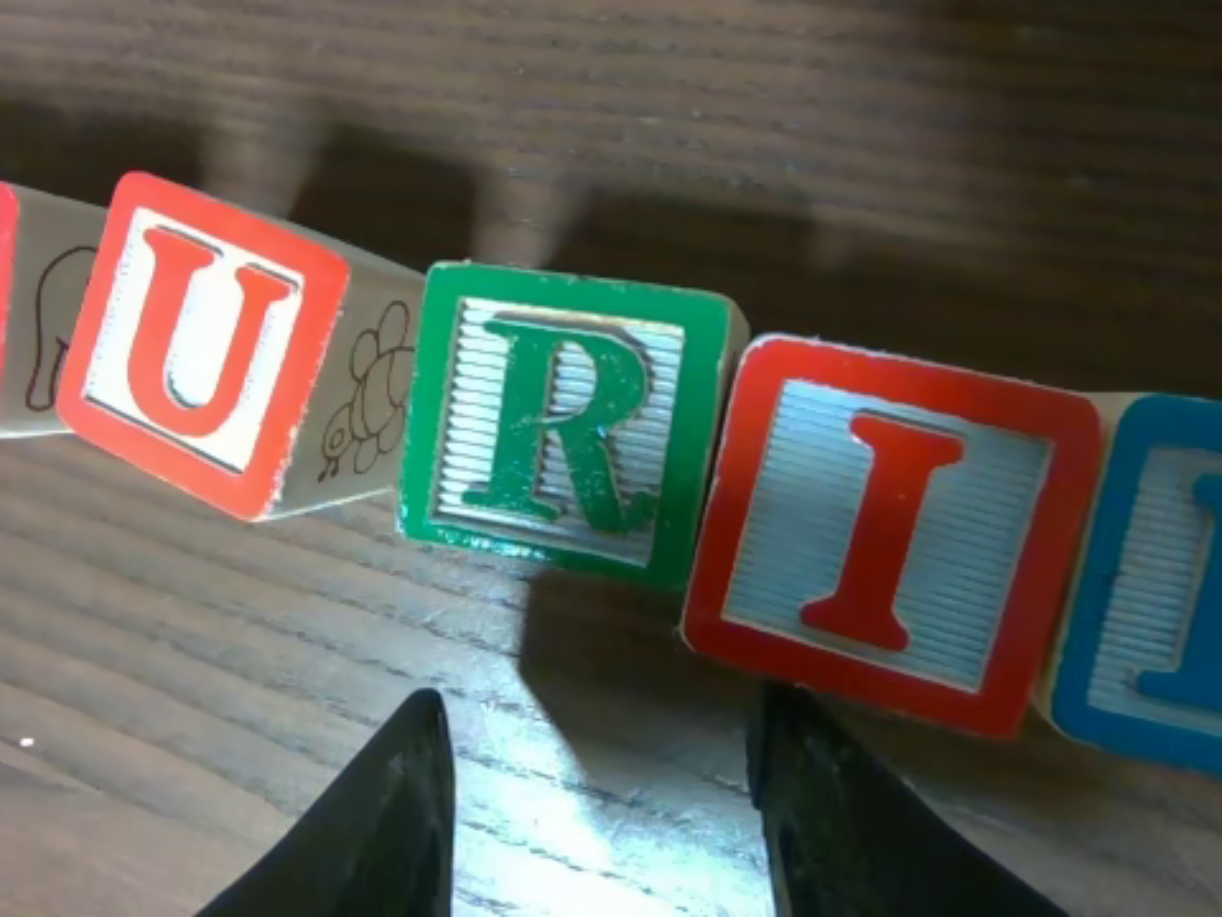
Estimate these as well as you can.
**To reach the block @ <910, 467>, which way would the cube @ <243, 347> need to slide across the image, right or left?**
right

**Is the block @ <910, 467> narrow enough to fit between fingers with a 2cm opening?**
No

